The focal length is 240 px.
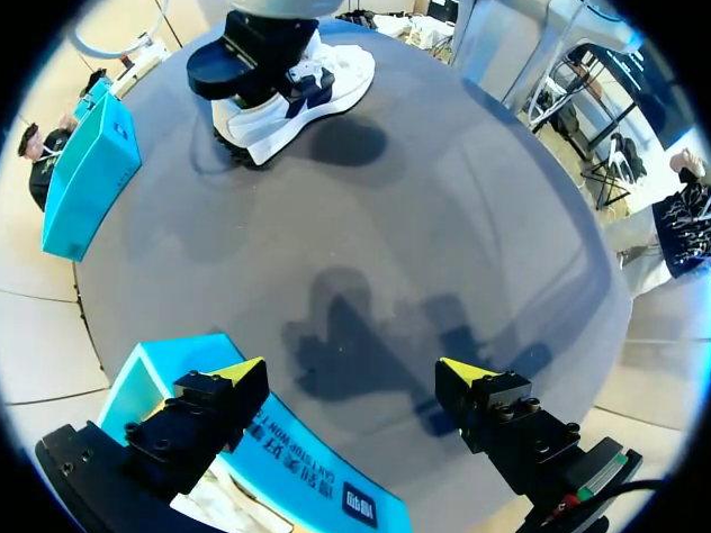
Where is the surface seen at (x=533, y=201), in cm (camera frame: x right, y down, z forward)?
(29.2, -10.8, 29.9)

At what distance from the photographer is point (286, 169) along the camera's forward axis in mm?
299

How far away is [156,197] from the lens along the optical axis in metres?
0.293

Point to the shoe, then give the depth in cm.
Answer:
[300,91], 24.2 cm

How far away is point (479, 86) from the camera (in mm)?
346

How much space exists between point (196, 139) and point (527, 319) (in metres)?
0.612

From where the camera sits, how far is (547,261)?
282mm

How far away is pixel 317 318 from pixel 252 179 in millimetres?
211

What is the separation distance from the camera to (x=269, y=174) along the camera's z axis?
0.297 m

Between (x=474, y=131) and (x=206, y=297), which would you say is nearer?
(x=206, y=297)

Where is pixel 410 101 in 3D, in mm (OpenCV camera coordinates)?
(93, -280, 326)

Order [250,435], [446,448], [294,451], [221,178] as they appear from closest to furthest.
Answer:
[250,435], [294,451], [446,448], [221,178]

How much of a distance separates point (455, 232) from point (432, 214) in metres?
0.037

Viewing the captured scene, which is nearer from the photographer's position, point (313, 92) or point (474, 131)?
point (313, 92)

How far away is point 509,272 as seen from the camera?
0.912ft

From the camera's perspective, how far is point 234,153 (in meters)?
0.277

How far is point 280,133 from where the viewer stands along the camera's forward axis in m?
0.282

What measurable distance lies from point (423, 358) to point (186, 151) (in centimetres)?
49.9
